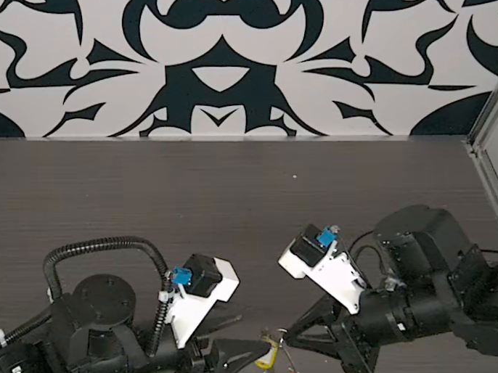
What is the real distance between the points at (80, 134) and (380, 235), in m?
0.892
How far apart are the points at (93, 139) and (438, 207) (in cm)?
89.5
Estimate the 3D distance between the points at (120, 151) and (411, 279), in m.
0.858
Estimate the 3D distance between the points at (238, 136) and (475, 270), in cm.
83.3
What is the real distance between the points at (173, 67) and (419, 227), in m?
0.757
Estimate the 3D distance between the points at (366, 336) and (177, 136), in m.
0.808
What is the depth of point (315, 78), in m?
1.171
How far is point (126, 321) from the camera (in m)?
0.479
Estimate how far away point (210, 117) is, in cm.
123.2
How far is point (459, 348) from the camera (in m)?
0.472
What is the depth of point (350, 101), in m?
1.209
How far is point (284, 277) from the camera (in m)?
0.568
